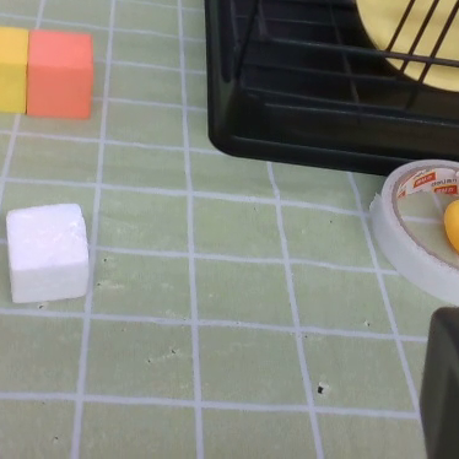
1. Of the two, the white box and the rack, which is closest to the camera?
the white box
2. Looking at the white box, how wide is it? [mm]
33 mm
